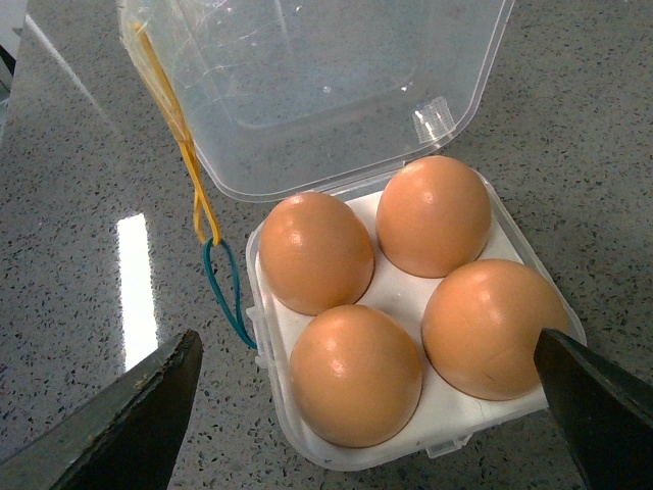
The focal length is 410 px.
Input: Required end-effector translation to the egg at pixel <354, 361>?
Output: The fingertips need to go 0.0 cm left, 1.3 cm down and 0.6 cm forward.
